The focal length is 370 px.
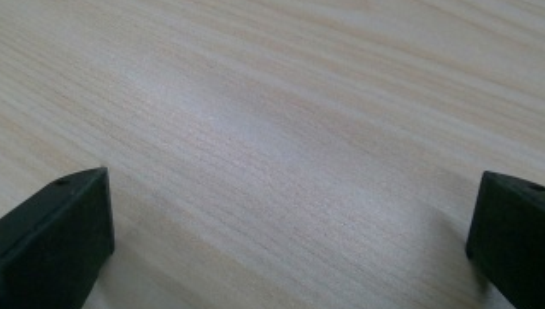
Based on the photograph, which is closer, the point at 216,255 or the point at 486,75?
the point at 216,255

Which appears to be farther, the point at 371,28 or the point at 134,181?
the point at 371,28

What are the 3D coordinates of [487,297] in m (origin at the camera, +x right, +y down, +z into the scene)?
(0.055, 0.037, 0.099)

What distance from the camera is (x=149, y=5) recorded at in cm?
13.7

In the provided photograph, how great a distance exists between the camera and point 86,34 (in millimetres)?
130

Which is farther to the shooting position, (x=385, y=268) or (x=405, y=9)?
(x=405, y=9)

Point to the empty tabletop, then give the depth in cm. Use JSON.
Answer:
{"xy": [275, 120], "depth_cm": 11.8}

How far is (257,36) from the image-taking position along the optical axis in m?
0.133

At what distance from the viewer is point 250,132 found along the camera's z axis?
116 mm

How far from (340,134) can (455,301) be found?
0.055 metres

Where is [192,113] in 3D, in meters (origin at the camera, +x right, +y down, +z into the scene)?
(-0.026, -0.013, 0.118)

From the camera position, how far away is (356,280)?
98mm

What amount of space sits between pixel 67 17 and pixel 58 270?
0.361 feet

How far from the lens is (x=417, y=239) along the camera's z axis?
10.4 centimetres

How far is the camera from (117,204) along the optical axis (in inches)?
4.10

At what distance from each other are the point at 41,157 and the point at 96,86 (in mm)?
29

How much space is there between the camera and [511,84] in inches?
5.06

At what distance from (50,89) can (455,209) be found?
132 mm
